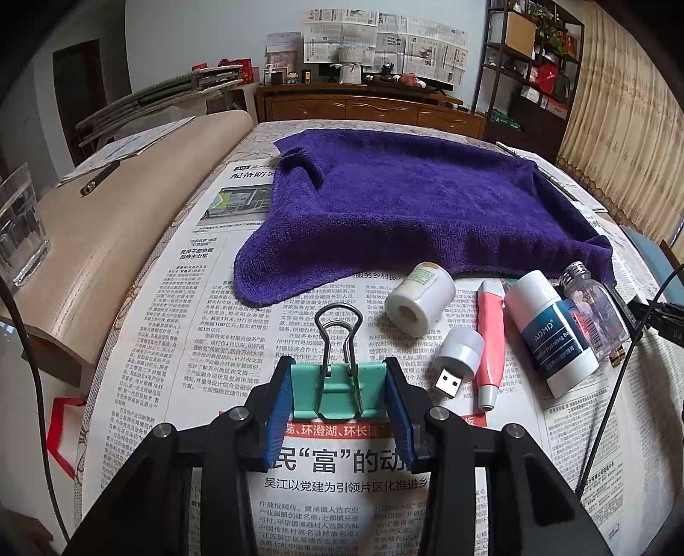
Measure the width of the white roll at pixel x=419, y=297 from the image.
Roughly 28 millimeters.
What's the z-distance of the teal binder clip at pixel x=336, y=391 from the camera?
Roughly 107 millimeters.
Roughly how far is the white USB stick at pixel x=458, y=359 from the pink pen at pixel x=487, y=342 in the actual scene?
Roughly 31 millimeters.
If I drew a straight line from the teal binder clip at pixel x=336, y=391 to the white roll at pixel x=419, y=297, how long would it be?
Roughly 60 millimeters.
